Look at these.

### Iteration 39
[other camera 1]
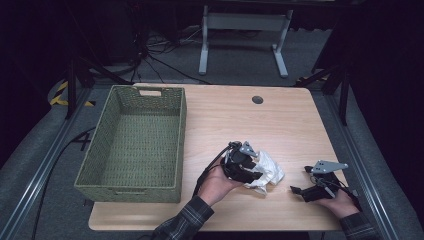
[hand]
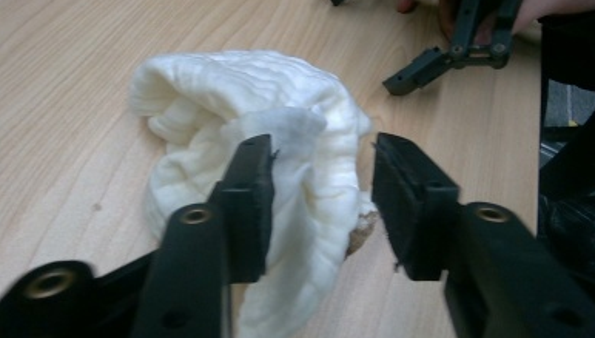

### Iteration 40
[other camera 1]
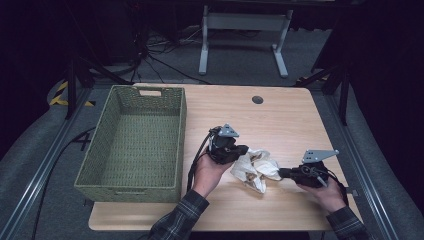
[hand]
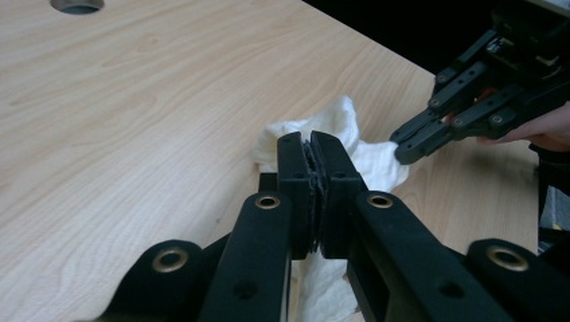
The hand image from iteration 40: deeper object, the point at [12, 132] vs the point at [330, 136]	the point at [12, 132]
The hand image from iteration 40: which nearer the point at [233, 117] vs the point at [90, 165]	the point at [90, 165]
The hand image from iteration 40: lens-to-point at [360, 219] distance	71 mm
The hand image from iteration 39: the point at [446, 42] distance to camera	276 mm
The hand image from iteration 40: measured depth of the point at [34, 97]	231 mm
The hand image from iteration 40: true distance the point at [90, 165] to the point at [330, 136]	184 mm
